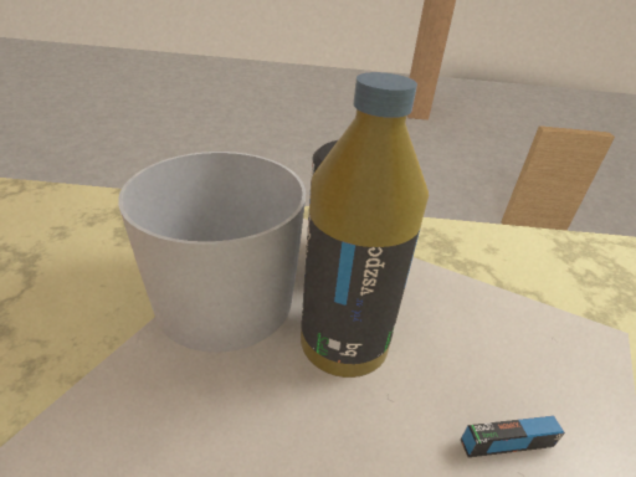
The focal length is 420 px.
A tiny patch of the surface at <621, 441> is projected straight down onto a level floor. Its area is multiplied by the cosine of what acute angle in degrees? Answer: 0
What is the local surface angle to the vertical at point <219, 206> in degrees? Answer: 4
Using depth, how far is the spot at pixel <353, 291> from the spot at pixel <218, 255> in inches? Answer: 3.2
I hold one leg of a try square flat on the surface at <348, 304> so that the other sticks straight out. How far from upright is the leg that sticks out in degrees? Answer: 90
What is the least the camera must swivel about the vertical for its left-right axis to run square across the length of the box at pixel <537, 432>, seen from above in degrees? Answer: 79
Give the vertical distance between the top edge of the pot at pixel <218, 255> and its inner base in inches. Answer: 3.9
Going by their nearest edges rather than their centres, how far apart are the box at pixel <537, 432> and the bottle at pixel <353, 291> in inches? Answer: 2.7
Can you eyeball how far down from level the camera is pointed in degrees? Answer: 36
